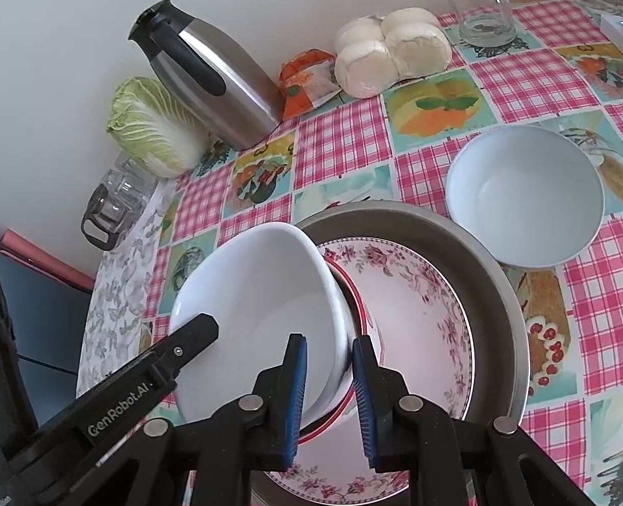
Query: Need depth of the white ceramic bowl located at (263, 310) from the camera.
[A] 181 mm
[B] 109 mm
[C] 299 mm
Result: A
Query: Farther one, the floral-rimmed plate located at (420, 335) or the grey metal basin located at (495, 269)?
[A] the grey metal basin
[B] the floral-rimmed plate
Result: B
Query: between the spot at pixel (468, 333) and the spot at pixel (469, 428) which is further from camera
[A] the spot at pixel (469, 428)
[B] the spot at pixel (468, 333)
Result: B
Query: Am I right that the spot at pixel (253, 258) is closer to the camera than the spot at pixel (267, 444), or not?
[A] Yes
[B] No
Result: B
